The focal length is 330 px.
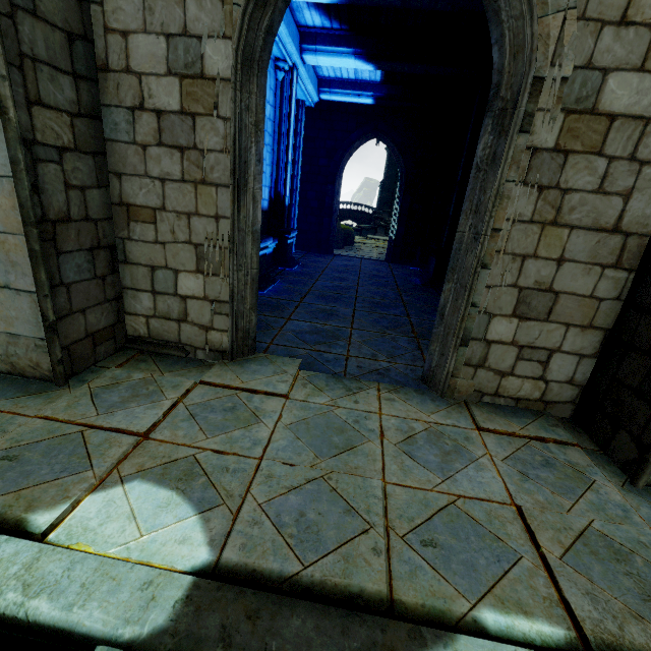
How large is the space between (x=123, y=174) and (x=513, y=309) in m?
4.69

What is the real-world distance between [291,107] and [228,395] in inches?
354

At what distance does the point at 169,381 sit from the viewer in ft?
12.2

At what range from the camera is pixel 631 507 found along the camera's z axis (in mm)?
2799

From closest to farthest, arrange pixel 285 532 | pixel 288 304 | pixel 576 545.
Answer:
pixel 285 532, pixel 576 545, pixel 288 304

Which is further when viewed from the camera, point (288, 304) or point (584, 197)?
point (288, 304)

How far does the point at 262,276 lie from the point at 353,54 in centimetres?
640

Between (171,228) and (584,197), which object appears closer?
(584,197)

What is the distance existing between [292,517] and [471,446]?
2.01m

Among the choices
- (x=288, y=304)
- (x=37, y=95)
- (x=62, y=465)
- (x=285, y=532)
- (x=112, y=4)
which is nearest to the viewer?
(x=285, y=532)

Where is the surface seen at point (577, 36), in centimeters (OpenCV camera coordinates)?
(219, -252, 283)

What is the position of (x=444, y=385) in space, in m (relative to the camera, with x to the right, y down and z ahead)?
(1.49, 0.75, 4.10)

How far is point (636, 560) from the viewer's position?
7.52 feet

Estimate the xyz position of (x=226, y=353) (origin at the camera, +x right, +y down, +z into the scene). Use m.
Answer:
(-1.32, 0.37, 4.33)

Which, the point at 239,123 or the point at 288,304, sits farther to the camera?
the point at 288,304

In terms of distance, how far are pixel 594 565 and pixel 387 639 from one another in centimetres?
159

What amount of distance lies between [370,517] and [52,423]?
2880mm

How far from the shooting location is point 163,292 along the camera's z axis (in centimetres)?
414

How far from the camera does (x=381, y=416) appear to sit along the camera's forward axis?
11.9 ft

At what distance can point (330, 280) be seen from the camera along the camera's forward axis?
9.74 metres

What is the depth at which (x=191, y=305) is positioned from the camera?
4.16 meters

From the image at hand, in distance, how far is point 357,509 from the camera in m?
2.43

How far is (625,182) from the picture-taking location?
3150 millimetres
